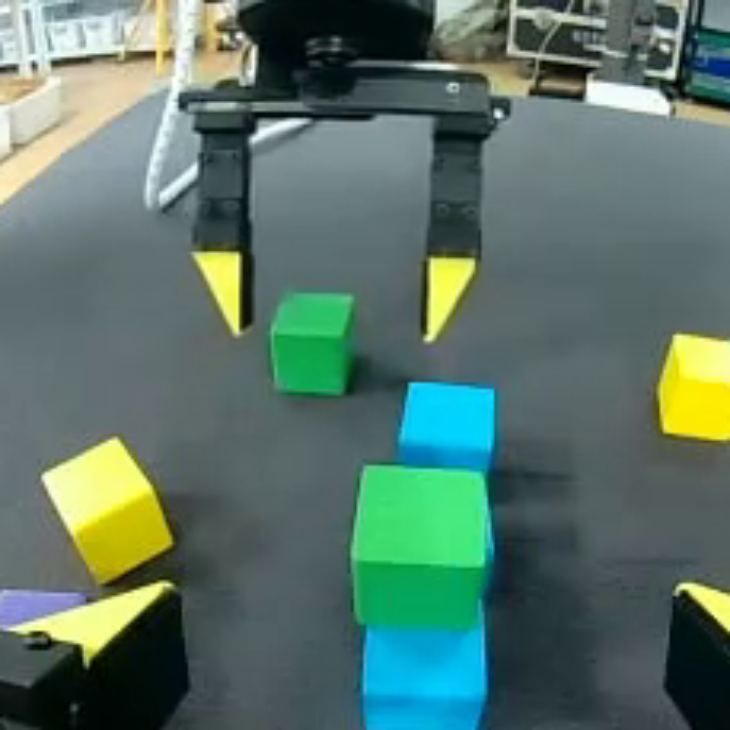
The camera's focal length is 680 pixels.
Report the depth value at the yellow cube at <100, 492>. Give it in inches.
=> The camera is 7 inches from the yellow cube at <100, 492>.
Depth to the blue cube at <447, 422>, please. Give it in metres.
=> The depth is 0.22 metres.
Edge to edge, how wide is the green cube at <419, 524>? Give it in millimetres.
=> Approximately 30 millimetres.
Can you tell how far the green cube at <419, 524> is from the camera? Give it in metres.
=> Its depth is about 0.15 metres.
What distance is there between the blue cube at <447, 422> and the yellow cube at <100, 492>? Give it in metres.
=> The distance is about 0.11 metres.
